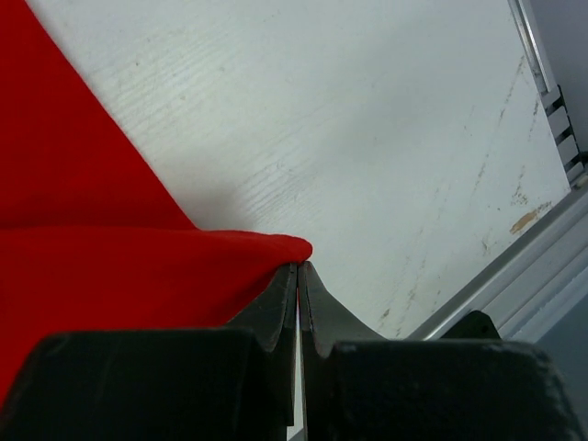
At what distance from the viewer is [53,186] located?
187mm

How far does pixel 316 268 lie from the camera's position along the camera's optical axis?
24.7 centimetres

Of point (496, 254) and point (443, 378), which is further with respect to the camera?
point (496, 254)

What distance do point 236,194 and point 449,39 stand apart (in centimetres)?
18.1

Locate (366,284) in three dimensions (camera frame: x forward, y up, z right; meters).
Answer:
(0.262, -0.042, 0.047)

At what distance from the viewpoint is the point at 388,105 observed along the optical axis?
0.24 metres

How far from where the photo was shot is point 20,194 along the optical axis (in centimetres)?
18.3

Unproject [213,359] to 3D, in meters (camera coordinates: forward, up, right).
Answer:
(0.032, -0.012, -0.008)

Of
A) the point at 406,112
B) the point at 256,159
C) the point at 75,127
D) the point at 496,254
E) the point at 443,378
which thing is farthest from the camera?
the point at 496,254

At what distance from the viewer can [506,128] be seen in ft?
0.91

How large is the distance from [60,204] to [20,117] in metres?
0.05

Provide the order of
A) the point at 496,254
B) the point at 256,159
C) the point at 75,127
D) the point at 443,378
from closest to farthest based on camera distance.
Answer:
the point at 443,378, the point at 75,127, the point at 256,159, the point at 496,254

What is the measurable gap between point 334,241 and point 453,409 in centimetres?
21.8

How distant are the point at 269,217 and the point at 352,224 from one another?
0.06 m

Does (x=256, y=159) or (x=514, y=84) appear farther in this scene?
(x=514, y=84)

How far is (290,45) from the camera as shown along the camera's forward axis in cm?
21.3

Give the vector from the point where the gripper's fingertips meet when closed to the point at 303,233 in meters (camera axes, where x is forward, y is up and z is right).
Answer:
(0.090, 0.013, 0.003)

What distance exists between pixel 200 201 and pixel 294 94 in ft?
0.28

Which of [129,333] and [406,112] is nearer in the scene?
[129,333]

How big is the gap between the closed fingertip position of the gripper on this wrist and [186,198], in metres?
0.10

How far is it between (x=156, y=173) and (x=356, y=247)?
138mm

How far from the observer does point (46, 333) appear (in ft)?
0.64

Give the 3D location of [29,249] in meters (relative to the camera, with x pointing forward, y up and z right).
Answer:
(0.183, -0.012, -0.139)

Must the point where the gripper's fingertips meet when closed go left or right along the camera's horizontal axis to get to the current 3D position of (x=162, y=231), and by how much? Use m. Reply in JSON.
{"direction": "left", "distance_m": 0.075}

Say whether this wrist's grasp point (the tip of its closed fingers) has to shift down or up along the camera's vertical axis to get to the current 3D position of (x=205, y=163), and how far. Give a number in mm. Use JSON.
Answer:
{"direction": "up", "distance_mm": 55}

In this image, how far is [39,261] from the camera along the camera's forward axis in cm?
18.5

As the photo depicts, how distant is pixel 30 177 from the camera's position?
18.3cm
